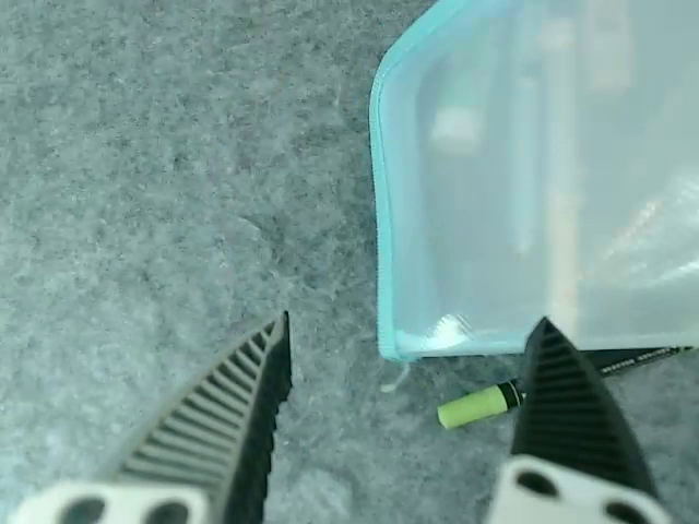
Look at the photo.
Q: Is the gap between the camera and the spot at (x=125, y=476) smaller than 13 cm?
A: Yep
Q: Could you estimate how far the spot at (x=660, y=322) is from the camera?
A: 19.1 cm
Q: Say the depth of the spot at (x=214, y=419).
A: 9.4 cm
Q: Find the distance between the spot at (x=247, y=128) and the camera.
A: 21.3 cm
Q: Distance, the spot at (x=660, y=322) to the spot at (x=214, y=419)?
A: 17.5 cm
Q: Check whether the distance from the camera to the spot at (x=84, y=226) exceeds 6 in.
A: Yep
